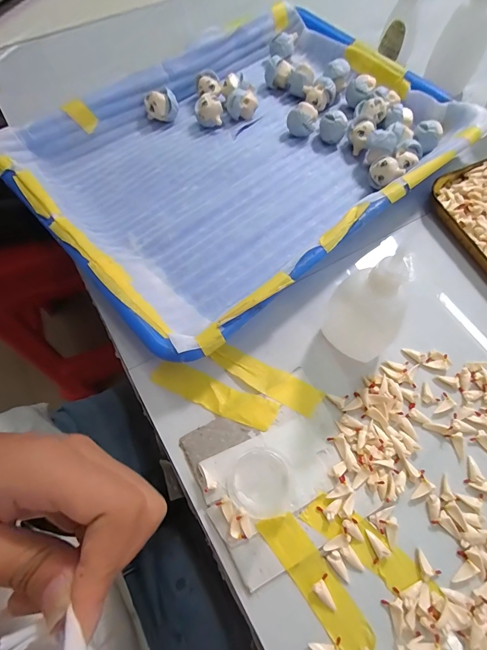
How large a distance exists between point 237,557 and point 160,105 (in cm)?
35.9

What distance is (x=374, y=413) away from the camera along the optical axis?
205 millimetres

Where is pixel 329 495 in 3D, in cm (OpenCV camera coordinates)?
(5.0, 9.8, 18.4)

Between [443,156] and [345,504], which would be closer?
[345,504]

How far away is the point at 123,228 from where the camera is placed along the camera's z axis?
0.922 feet

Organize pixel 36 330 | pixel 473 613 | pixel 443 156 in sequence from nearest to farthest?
pixel 473 613 < pixel 443 156 < pixel 36 330

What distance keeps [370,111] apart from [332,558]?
1.121ft

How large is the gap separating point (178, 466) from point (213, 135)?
0.924ft

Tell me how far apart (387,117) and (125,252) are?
0.830 feet

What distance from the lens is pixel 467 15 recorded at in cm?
30.4

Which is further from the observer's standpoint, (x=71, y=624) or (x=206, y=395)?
(x=206, y=395)

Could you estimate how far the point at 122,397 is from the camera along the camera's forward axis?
1.285 feet

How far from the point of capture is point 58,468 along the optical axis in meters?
0.126

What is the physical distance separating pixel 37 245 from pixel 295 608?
0.652m

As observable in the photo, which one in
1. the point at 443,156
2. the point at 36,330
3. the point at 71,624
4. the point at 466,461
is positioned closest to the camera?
the point at 71,624

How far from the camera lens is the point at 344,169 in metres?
0.302

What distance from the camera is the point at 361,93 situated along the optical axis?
322 mm

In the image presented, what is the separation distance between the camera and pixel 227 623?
1.065ft

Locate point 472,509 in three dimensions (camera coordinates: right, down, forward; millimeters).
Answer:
(132, 107, 178)

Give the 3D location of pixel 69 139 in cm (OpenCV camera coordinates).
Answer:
(-14.3, -15.1, 30.9)

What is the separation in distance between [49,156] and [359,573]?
374 millimetres

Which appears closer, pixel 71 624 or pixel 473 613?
pixel 71 624

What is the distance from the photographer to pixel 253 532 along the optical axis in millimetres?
178
